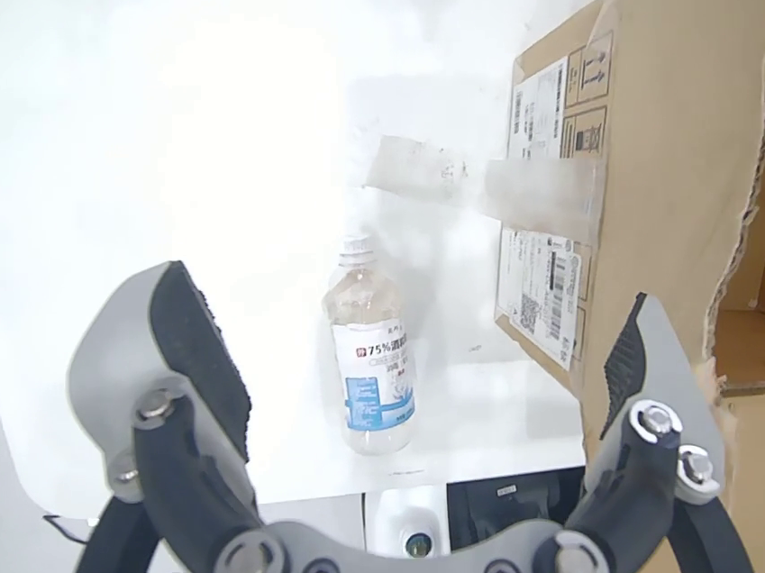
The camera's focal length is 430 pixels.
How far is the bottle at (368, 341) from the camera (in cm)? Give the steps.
Actual size ≈ 17.9 cm
Endpoints: (352, 236), (386, 452)
Apparent size = sqrt((386 - 352)^2 + (452 - 236)^2) = 219 px
Depth = focal length * actual size / apparent size = 430 * 17.9 / 219 = 35.1 cm
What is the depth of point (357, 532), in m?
1.135
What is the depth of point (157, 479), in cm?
7.2
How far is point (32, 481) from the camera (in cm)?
37.6
